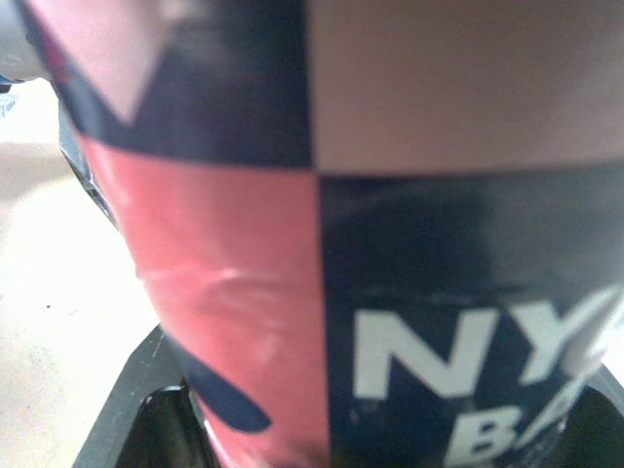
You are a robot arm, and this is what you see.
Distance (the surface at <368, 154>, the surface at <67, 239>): 7 inches
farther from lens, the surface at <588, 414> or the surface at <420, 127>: the surface at <588, 414>
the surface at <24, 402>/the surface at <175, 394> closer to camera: the surface at <175, 394>
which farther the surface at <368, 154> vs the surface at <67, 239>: the surface at <67, 239>
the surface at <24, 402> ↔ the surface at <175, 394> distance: 3 inches
